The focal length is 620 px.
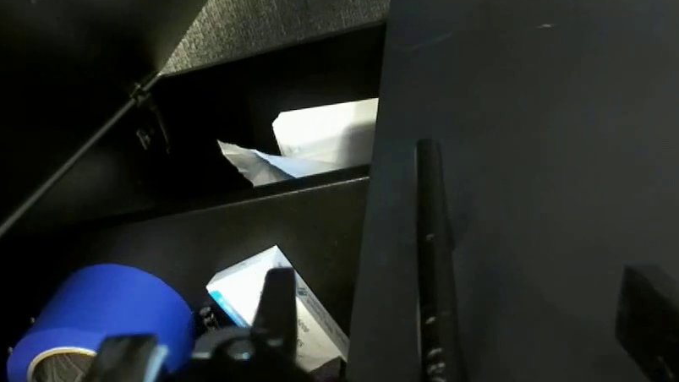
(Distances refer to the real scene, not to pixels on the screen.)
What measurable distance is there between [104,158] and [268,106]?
227 millimetres

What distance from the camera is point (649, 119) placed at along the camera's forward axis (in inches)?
11.85

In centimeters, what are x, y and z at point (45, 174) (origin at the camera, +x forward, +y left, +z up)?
(54.6, 25.5, 1.4)

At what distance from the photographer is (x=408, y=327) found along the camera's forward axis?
0.230 m

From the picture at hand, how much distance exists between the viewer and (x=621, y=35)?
39.8 centimetres

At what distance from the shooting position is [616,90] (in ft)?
1.109

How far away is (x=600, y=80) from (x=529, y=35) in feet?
0.357

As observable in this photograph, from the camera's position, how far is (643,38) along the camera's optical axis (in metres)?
0.385

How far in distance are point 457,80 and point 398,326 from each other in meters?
0.234

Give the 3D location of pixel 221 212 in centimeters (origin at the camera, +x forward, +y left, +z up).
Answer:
(43.5, 8.2, -1.5)

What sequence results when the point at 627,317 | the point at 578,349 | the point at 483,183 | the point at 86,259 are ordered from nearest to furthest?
the point at 627,317 → the point at 578,349 → the point at 483,183 → the point at 86,259

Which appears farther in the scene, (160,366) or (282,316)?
(282,316)

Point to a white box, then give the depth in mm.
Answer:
[242,289], 439 mm

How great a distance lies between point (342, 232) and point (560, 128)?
0.168m

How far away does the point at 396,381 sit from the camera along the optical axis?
0.211m

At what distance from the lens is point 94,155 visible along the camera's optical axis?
624 mm

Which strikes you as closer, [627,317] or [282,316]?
[282,316]

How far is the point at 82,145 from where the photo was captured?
23.97 inches
